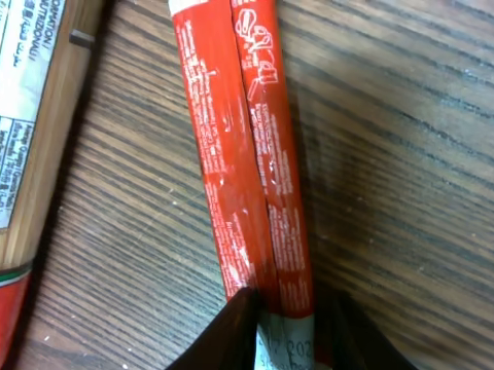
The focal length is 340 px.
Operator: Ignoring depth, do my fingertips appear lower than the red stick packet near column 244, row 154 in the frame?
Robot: yes
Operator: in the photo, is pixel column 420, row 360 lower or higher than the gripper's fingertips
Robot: lower
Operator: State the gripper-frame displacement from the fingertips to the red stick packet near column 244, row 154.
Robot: left: 0.5 inches, up: 1.7 inches, forward: 0.4 inches
